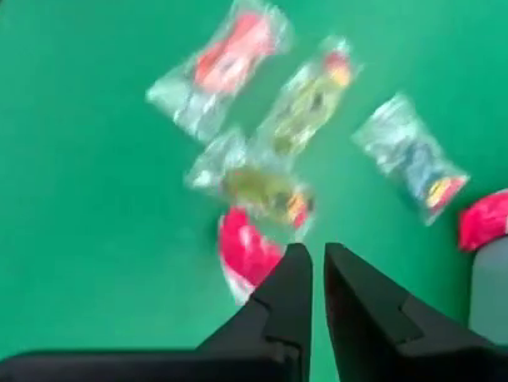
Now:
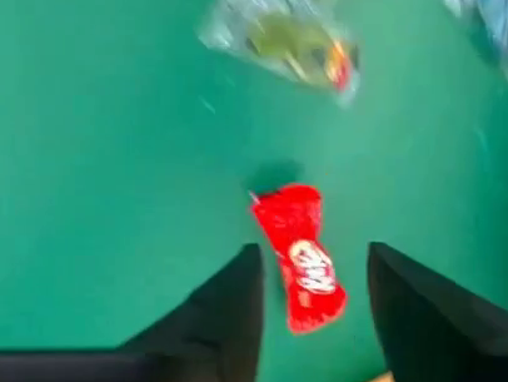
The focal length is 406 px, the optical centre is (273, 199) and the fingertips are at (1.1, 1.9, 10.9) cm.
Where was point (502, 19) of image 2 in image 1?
[419, 182]
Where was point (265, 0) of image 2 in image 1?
[243, 157]
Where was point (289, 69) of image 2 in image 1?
[257, 208]
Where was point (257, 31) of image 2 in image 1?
[234, 178]
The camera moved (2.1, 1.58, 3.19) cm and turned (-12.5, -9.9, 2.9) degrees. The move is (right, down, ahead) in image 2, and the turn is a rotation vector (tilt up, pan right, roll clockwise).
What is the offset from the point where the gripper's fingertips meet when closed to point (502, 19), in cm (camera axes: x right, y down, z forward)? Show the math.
Match in image 1: (419, 182)
Lens distortion: small
Without the rotation = (419, 182) rotated by (12.5, 9.9, -2.9) degrees = (509, 75)
Shift in y = 75 - 19 = 56 px
Pixels from centre = 75 - 199 = -124 px
Depth = (focal length · move down - pixels from centre · move ahead) / shift = (406 · 1.58 - (-124) · 3.19) / 56 = (641.48 - (-395.56)) / 56 = 1037.04 / 56 = 18.5 cm
Right of the camera ≈ 10.5 cm
Down from the camera ≈ -8.4 cm
Offset = (right, down, depth) - fingertips = (10.5, -8.4, 18.5) - (1.1, 1.9, 10.9) = (9.4, -10.3, 7.6) cm
Between the fingers? no
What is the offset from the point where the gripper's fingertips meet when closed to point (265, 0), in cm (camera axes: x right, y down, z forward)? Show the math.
Match in image 1: (243, 157)
Lens distortion: small
Without the rotation = (243, 157) rotated by (12.5, 9.9, -2.9) degrees = (309, 63)
Shift in y = 63 - 0 = 63 px
Pixels from centre = 63 - 199 = -136 px
Depth = (focal length · move down - pixels from centre · move ahead) / shift = (406 · 1.58 - (-136) · 3.19) / 63 = (641.48 - (-433.84)) / 63 = 1075.32 / 63 = 17.1 cm
Right of the camera = (x - centre x) · depth / focal length = (265 - 273) · 17.1 / 406 = -0.3 cm
Down from the camera = (y - centre y) · depth / focal length = (0 - 199) · 17.1 / 406 = -8.4 cm
Offset = (right, down, depth) - fingertips = (-0.3, -8.4, 17.1) - (1.1, 1.9, 10.9) = (-1.4, -10.3, 6.2) cm
Between the fingers? no
